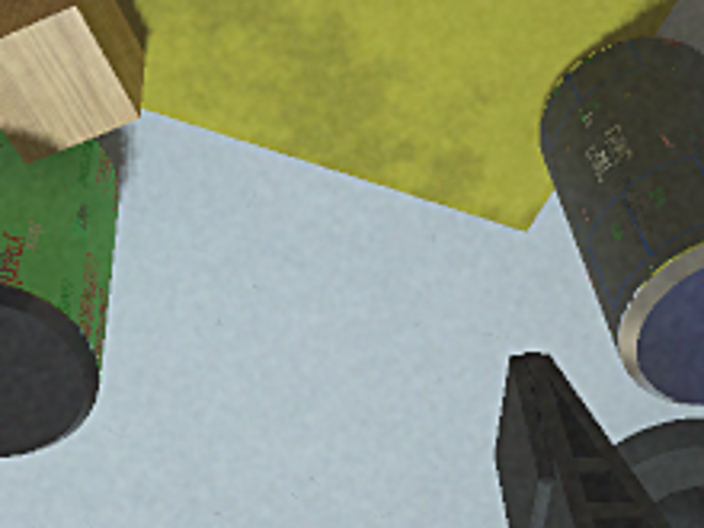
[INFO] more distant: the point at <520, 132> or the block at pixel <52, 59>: point at <520, 132>
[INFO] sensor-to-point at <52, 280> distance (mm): 354
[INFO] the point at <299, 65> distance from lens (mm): 425
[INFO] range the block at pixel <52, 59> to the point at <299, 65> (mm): 93
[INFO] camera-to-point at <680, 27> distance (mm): 431
